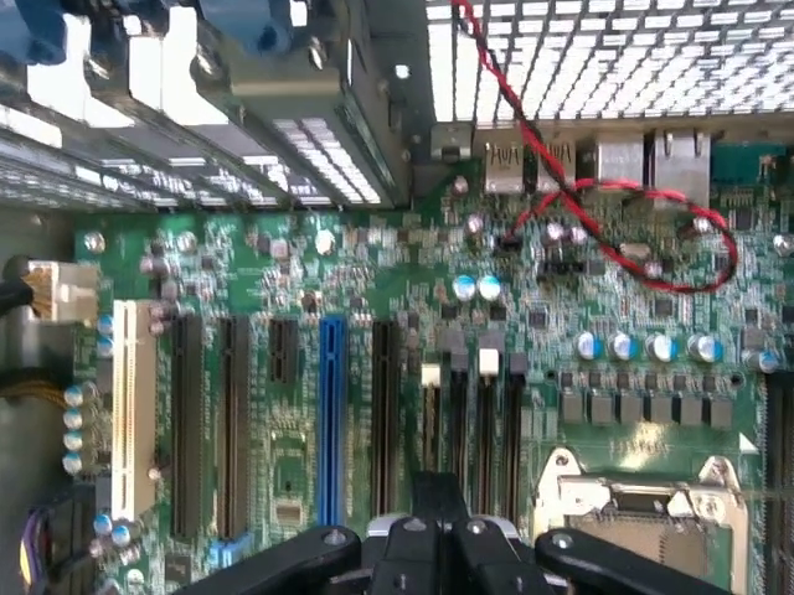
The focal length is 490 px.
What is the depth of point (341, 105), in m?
0.09
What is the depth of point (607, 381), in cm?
18.4
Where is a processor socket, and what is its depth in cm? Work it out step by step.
Position in the image: (671, 523)
Opposite edges: (544, 473), (748, 531)
Size in pixels = sqrt((748 - 544)^2 + (531 - 473)^2) = 212 px
Actual size ≈ 7.6 cm
Depth = focal length * actual size / size in pixels = 490 * 7.6 / 212 = 17.6 cm
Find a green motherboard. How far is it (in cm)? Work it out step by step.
Position in the image: (469, 360)
Opposite edges: (75, 370), (757, 370)
Size in pixels = 757 - 75 = 682 px
Actual size ≈ 27.3 cm
Depth = focal length * actual size / size in pixels = 490 * 27.3 / 682 = 19.6 cm
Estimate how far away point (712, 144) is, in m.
0.17
